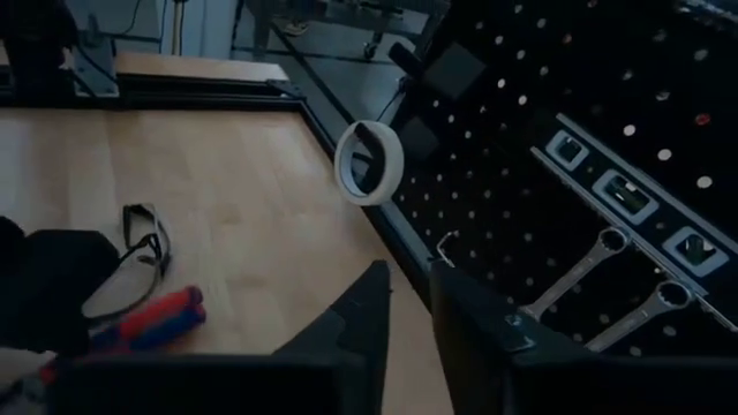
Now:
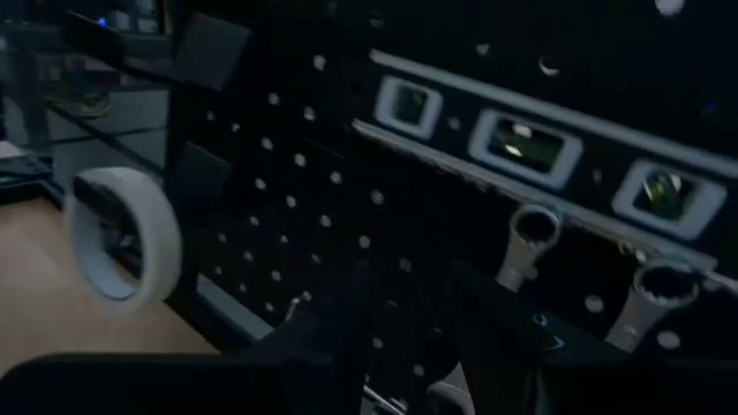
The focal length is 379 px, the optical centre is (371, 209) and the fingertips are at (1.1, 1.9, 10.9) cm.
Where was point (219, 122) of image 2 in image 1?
[439, 109]
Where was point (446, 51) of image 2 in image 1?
[602, 124]
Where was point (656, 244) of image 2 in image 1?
[678, 273]
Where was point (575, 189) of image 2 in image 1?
[644, 228]
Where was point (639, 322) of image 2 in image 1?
[651, 311]
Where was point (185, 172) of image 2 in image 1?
[408, 136]
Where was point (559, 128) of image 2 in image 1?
[650, 194]
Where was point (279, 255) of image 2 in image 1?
[448, 203]
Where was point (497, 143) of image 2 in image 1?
[611, 188]
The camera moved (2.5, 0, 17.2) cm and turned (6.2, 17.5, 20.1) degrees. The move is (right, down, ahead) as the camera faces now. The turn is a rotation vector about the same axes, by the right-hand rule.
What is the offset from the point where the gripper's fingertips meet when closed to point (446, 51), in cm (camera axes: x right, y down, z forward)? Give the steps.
In image 1: (602, 124)
Lens distortion: small
Without the rotation = (602, 124) rotated by (-6.2, -17.5, -20.1) degrees = (434, 127)
Parallax in y = 127 − 51 = 76 px
Pixels from centre = 127 − 209 = -82 px
Depth = (focal length × move down − pixels from centre × move ahead) ÷ parallax = (379 × 0 − (-82) × 17.2) ÷ 76 = (0 − (-1410.4)) ÷ 76 = 1410.4 ÷ 76 = 18.6 cm
Right of the camera = (x − centre x) × depth ÷ focal length = (446 − 371) × 18.6 ÷ 379 = 3.7 cm
Down from the camera = (y − centre y) × depth ÷ focal length = (51 − 209) × 18.6 ÷ 379 = -7.8 cm
From the fingertips = (right, down, depth) − fingertips = (3.7, -7.8, 18.6) − (1.1, 1.9, 10.9) = (2.6, -9.7, 7.7) cm
Between the fingers? no
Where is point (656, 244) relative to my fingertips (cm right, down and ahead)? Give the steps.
In image 1: (678, 273)
Lens distortion: small
Without the rotation = (678, 273) rotated by (-6.2, -17.5, -20.1) degrees = (533, 226)
Parallax in x = 533 − 656 = -123 px
Pixels from centre = 533 − 371 = 162 px
Depth = (focal length × move right − pixels from centre × move ahead) ÷ parallax = (379 × 2.5 − 162 × 17.2) ÷ (-123) = (947.5 − 2786.4) ÷ (-123) = -1838.9 ÷ (-123) = 15.0 cm
Right of the camera = (x − centre x) × depth ÷ focal length = (656 − 371) × 15.0 ÷ 379 = 11.3 cm
Down from the camera = (y − centre y) × depth ÷ focal length = (244 − 209) × 15.0 ÷ 379 = 1.4 cm
From the fingertips = (right, down, depth) − fingertips = (11.3, 1.4, 15.0) − (1.1, 1.9, 10.9) = (10.2, -0.5, 4.1) cm
Between the fingers? no
